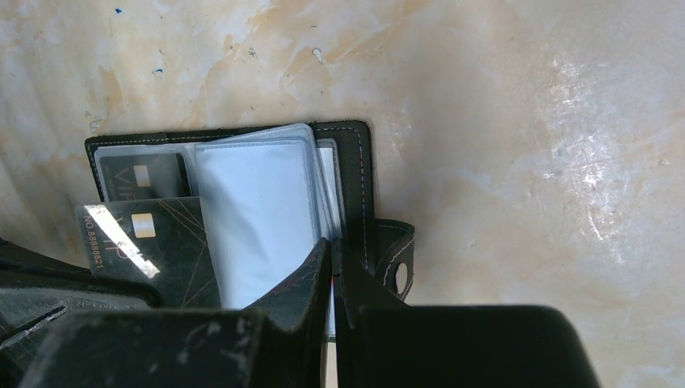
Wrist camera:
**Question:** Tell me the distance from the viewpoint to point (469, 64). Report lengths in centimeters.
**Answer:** Close to 12 centimeters.

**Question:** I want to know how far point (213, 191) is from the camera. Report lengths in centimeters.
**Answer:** 16 centimeters, roughly.

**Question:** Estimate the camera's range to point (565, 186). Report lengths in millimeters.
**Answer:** Point (565, 186) sits about 121 millimeters away.

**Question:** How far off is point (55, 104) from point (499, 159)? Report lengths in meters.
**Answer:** Straight line: 0.24 meters.

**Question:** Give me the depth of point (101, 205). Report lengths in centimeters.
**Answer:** Point (101, 205) sits about 15 centimeters away.

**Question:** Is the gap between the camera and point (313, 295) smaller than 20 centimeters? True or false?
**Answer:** true

